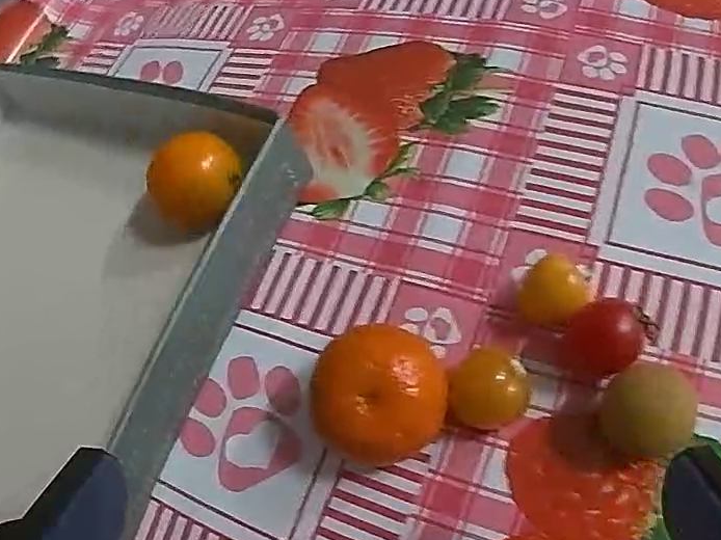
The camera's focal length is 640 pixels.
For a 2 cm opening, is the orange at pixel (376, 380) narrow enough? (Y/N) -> N
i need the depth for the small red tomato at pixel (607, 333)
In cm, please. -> 16.9
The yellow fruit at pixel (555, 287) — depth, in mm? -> 181
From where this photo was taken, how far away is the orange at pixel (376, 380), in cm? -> 16.6
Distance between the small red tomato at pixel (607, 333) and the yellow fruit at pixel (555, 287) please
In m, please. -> 0.021
